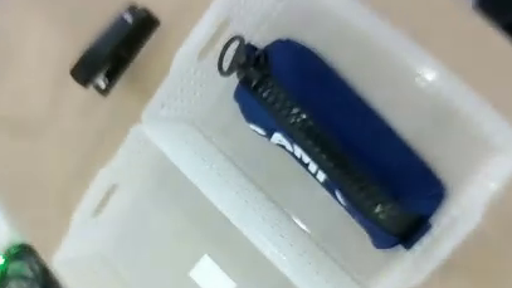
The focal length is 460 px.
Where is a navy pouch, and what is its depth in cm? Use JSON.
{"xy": [294, 101], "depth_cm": 35.1}
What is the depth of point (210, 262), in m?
0.51
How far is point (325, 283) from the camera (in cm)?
39.4
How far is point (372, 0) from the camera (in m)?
0.40
